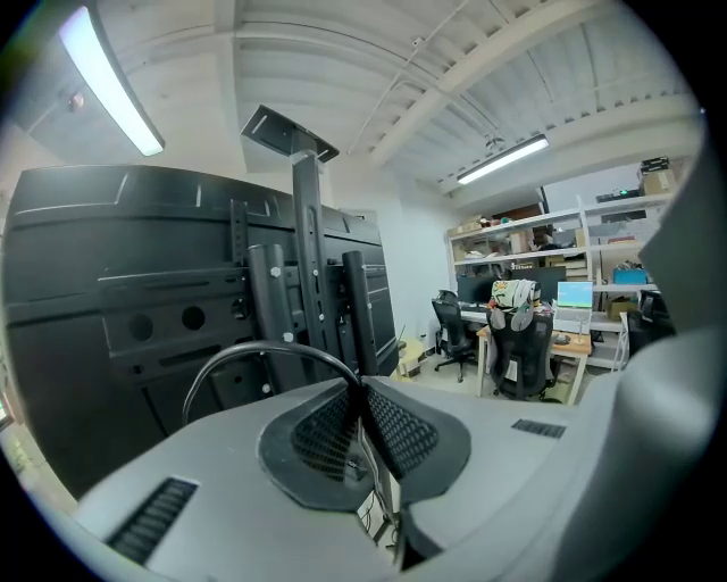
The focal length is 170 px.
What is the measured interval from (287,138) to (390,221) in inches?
74.09

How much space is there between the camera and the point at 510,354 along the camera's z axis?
39.86 inches

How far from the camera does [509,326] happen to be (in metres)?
0.92

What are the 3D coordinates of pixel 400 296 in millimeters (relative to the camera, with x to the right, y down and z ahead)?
(515, 109, 2135)

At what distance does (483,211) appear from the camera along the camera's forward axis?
10.841 ft

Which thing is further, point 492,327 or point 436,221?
point 436,221

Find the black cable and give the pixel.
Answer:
[266, 346]

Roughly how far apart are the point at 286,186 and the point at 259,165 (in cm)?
44.9

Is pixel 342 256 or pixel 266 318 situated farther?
pixel 342 256

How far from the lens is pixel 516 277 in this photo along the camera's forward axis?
1610mm

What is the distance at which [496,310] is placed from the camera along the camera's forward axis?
997 mm

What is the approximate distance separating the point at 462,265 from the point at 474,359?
1.63m

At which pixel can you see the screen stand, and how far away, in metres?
[307,249], 0.325 metres

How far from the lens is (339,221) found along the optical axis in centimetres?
60.1

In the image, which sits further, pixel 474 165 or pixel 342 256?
pixel 474 165

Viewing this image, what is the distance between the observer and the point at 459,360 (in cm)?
213.7

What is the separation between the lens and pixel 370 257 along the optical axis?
2.346ft

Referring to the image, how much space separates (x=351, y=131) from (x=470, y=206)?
2859 mm

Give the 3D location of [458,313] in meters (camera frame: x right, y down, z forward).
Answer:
(1.129, 0.295, 1.796)
